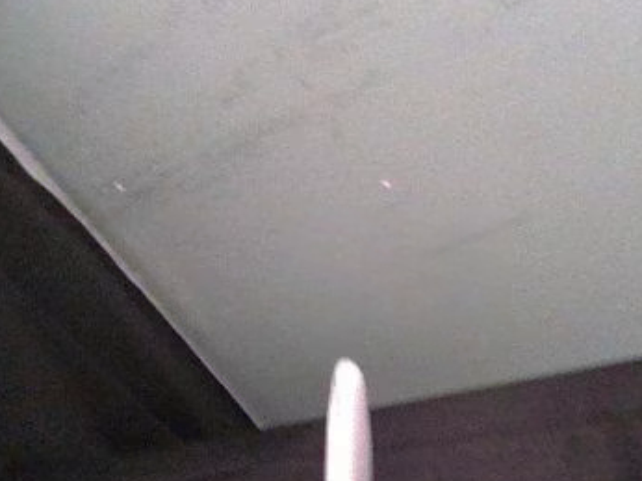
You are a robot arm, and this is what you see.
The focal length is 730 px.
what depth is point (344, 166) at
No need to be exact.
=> The z-distance from the camera to point (344, 166) is 30 in.
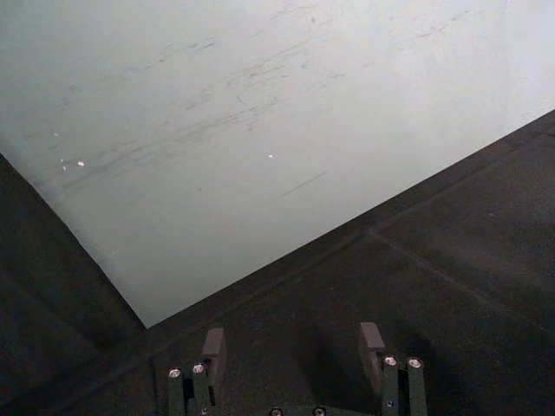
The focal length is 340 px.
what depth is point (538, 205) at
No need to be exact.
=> The z-distance from the camera to point (538, 205) is 14 in.
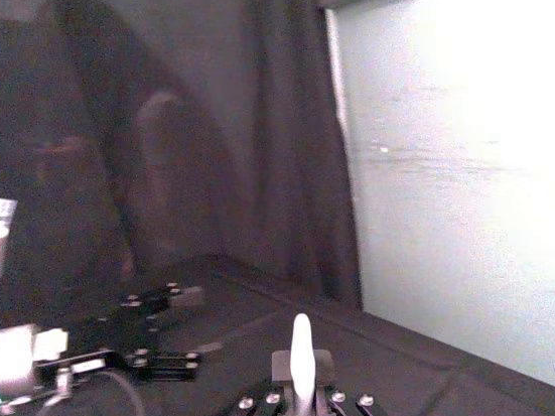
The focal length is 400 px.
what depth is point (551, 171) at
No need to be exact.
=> The z-distance from the camera to point (551, 171) is 24 in.
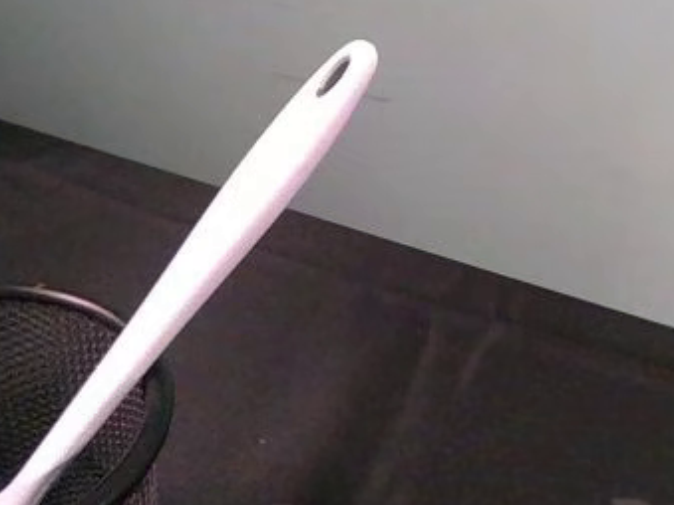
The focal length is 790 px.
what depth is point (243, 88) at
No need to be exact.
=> The z-distance from the camera to point (243, 88) is 31 in.
